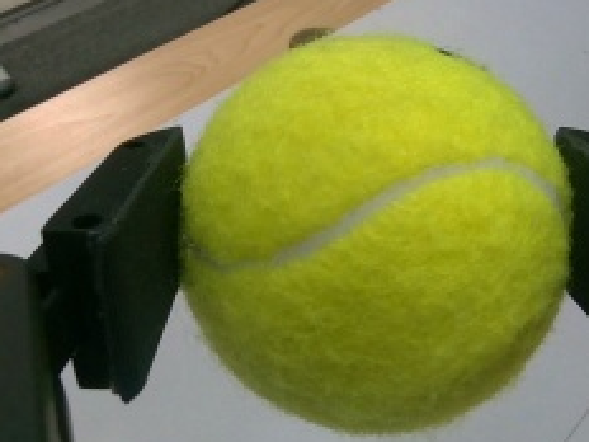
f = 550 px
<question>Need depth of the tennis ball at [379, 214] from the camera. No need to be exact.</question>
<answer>about 6 cm</answer>
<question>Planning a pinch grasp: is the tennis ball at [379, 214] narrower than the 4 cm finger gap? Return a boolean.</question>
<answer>false</answer>
